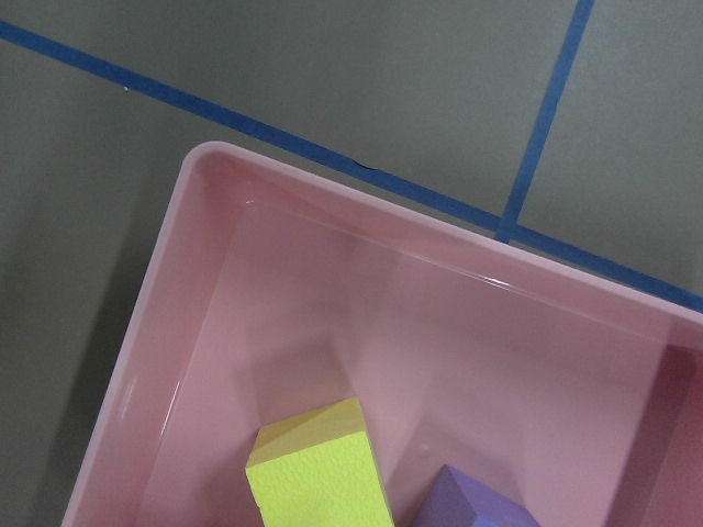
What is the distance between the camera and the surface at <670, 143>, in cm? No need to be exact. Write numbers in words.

Thirty-two centimetres

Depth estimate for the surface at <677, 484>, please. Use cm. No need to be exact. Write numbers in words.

Thirty-one centimetres

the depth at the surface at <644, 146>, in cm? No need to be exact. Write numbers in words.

Thirty-two centimetres

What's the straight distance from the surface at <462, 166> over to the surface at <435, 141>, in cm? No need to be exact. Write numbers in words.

Two centimetres

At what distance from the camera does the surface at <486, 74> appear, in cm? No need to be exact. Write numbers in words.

Thirty-one centimetres

